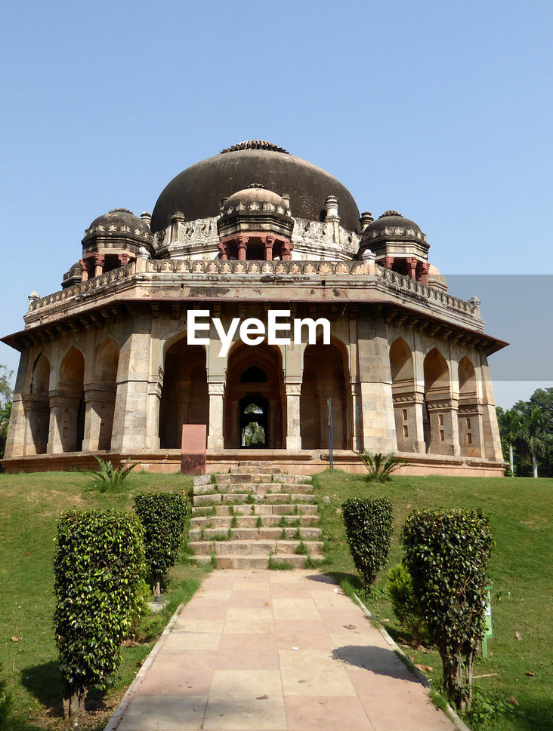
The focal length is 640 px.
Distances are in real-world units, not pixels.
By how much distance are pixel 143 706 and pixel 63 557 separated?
1.27 meters

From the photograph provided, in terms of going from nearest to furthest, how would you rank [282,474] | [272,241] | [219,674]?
[219,674] → [282,474] → [272,241]

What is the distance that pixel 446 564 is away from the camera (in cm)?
522

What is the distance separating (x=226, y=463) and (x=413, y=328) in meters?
8.43

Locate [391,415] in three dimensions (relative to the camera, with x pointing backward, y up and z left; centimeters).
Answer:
(-1975, -150, -351)

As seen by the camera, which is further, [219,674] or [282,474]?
[282,474]

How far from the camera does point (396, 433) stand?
22.1 m

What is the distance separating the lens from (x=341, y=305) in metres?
20.0

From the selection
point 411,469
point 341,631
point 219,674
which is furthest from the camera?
point 411,469

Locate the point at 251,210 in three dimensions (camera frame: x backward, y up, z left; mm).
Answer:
(-23753, 5855, 920)

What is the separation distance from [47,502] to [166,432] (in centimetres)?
1188

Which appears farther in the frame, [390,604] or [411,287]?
[411,287]

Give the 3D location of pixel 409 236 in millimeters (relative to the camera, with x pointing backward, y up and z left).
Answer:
(-25884, 5259, -5412)

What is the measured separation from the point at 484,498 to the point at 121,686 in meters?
9.35

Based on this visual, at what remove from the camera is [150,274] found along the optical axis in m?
20.1

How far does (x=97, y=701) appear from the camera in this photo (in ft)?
17.3

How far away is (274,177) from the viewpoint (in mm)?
27976

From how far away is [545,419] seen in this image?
52324mm

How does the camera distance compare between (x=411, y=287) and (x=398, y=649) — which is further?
(x=411, y=287)

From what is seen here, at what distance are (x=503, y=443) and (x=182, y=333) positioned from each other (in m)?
36.4

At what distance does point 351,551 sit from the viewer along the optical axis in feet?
29.7

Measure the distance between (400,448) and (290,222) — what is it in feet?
31.1

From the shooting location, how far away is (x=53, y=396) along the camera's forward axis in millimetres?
23357
